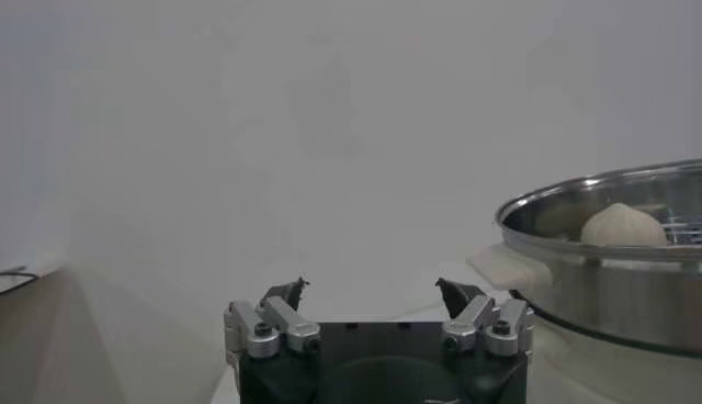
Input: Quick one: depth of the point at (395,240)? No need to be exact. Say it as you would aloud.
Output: Six hundred sixty-eight millimetres.
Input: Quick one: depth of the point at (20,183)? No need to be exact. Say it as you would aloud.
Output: Five hundred eighty-three millimetres.
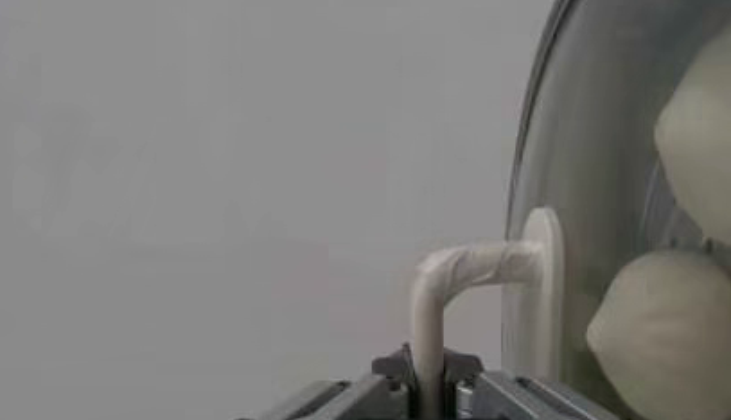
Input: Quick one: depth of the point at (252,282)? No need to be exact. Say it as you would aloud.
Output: Five hundred thirteen millimetres.
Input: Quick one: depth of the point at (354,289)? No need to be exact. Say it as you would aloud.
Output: Five hundred seventeen millimetres.
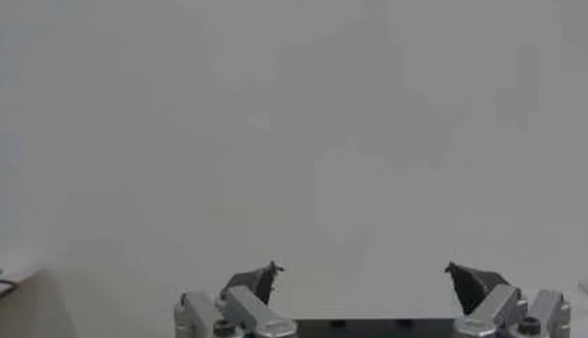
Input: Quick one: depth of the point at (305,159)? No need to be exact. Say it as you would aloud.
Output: Six hundred nineteen millimetres.
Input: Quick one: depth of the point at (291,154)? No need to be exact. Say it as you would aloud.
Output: Six hundred twenty millimetres.
